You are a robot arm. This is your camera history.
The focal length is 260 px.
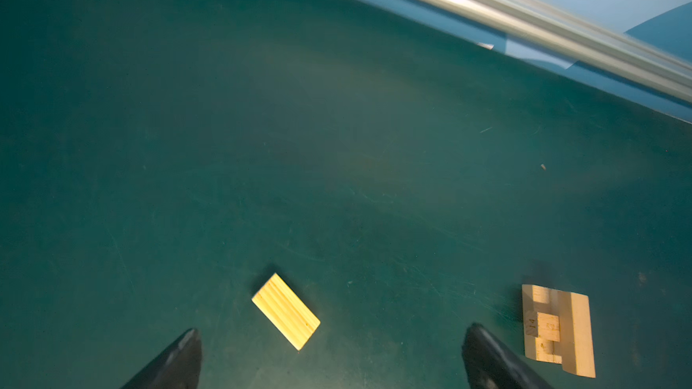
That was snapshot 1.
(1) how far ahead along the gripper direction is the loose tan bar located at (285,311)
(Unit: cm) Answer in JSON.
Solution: {"answer_cm": 10.5}
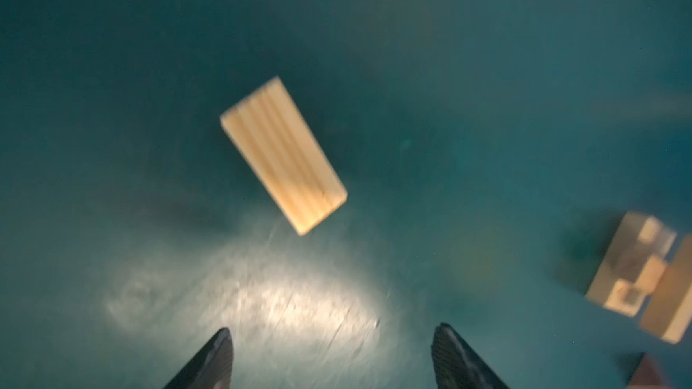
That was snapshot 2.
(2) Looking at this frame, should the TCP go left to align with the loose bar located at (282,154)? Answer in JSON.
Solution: {"answer": true}
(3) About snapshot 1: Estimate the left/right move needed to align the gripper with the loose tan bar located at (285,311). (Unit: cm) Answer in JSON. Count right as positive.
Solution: {"right_cm": -3.9}
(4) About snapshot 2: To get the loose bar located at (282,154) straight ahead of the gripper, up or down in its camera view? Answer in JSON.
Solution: {"answer": "up"}
